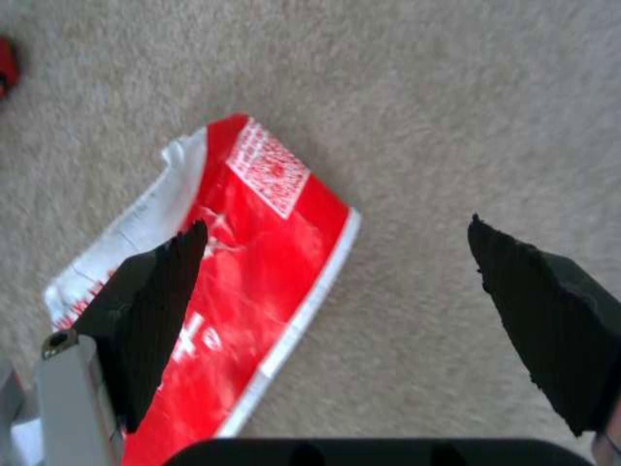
Prompt: The point at (279, 266) — depth?
Response: 18.6 cm

Prompt: If you measured from the camera, how much farther would the point at (56, 33) be than the point at (165, 257)?
Response: 11.6 cm

Prompt: Find the distance between the point at (270, 217) and the camera.
Response: 18.7 cm

Prompt: What distance is there between the point at (56, 33) and the point at (270, 217)?
Response: 17.5 cm

Prompt: Is the point at (104, 309) nearer to the point the photo was taken from than the point at (491, 237)?
Response: yes

Prompt: Tell me how far into the scene the point at (544, 337) sits, measured from the camera.
Response: 8.7 cm

Prompt: Work out how far the point at (544, 337) is from the point at (104, 309).
Response: 11.4 cm

